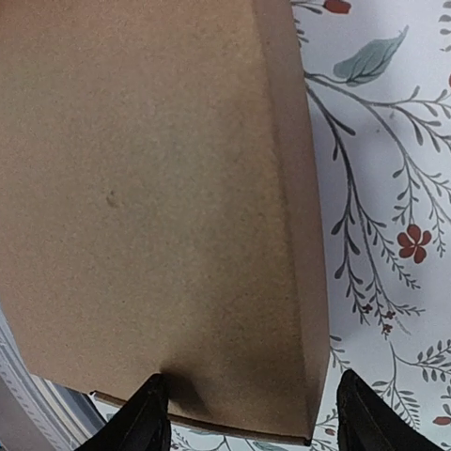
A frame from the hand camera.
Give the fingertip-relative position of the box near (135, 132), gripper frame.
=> Move the gripper 3 cm to the left, 8 cm up and 1 cm forward.
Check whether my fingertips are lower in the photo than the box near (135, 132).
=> Yes.
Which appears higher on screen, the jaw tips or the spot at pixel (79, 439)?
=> In the 2D image, the jaw tips appear higher than the spot at pixel (79, 439).
